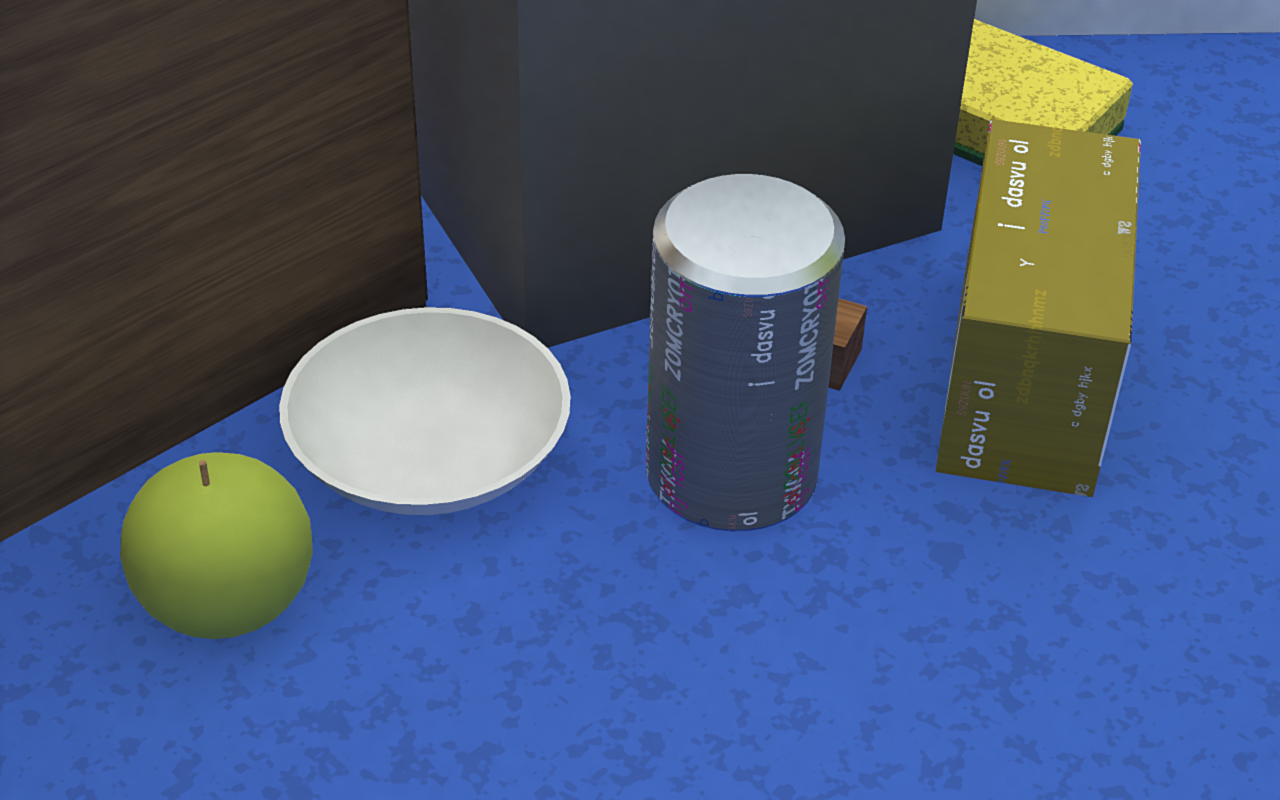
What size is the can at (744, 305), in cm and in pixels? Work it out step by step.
Physical span ≈ 13.2 cm
Endpoints: (731, 530), (752, 174)
Span in the image = √((752 − 731)² + (530 − 174)²) = 357 px
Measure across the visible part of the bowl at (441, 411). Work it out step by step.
Physical span ≈ 10.8 cm
Endpoints: (280, 411), (568, 411)
Span in the image = 568 − 280 = 288 px
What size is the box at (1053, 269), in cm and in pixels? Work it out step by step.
Physical span ≈ 14.8 cm
Endpoints: (1021, 485), (1074, 130)
Span in the image = √((1074 − 1021)² + (485 − 130)²) = 359 px
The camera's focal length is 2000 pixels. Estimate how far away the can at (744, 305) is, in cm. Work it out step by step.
Depth = focal length × physical span / span in the image = 2000 × 13.2 / 357 = 73.9 cm
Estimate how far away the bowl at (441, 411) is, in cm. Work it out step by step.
Depth = focal length × physical span / span in the image = 2000 × 10.8 / 288 = 75.0 cm
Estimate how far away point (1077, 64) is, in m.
0.934
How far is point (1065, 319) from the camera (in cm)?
71.9
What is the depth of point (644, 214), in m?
0.799
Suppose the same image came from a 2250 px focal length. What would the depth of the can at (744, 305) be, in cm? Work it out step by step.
Depth = focal length × physical span / span in the image = 2250 × 13.2 / 357 = 83.2 cm
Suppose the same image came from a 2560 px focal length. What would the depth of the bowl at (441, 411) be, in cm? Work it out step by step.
Depth = focal length × physical span / span in the image = 2560 × 10.8 / 288 = 96.0 cm
